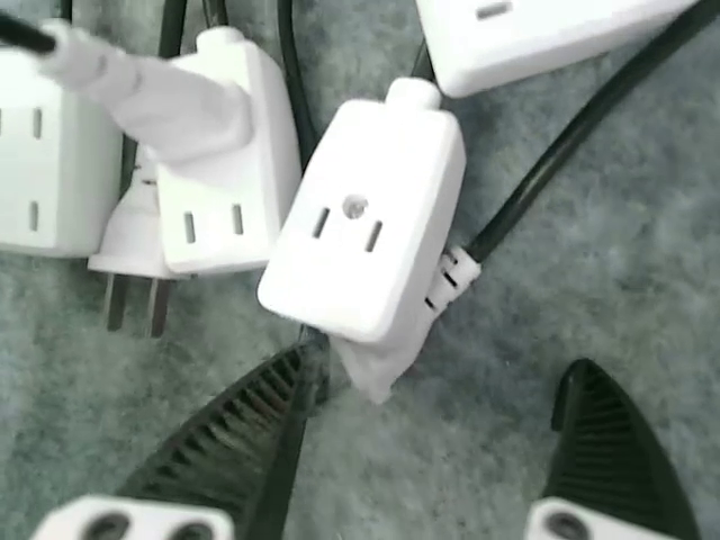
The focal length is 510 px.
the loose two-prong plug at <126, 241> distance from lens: 0.126 m
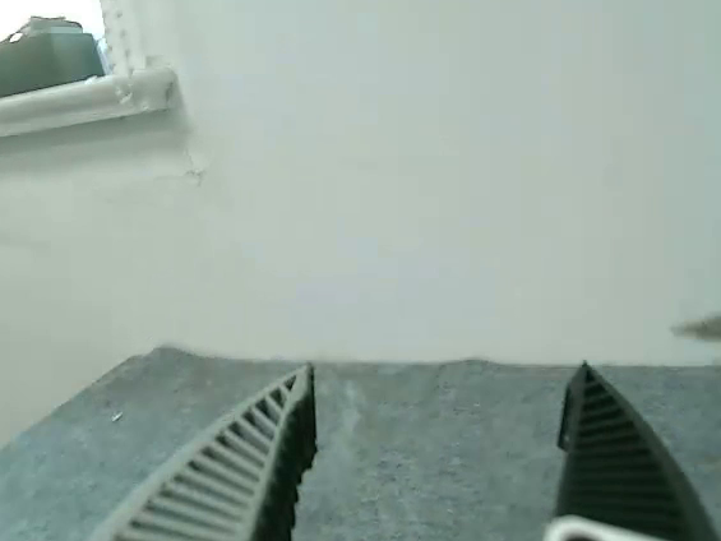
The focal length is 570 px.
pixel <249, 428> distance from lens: 0.101 m
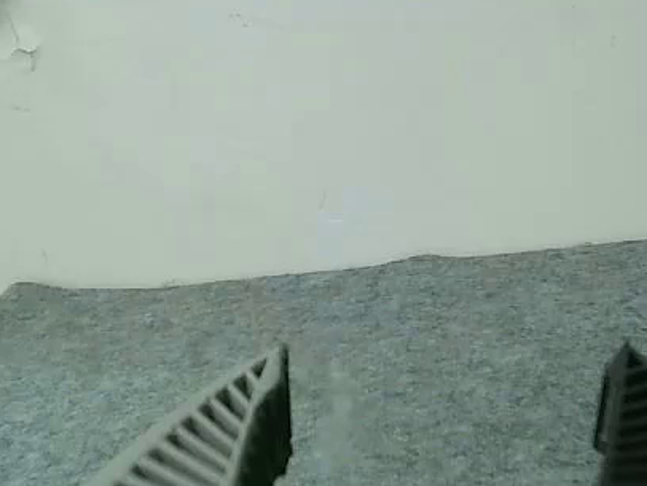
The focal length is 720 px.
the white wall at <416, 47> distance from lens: 0.432 m
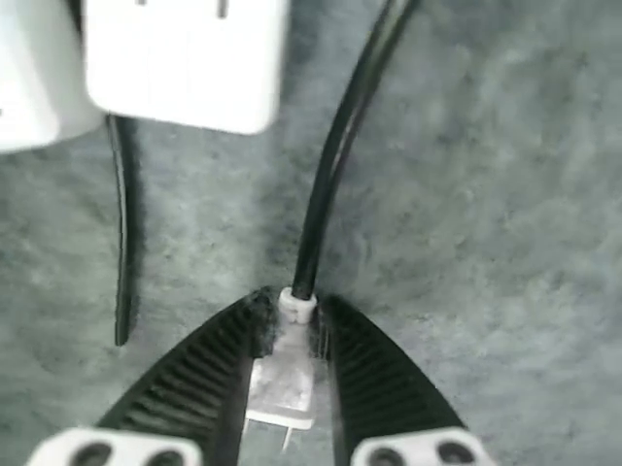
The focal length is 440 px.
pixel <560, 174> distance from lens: 0.108 m
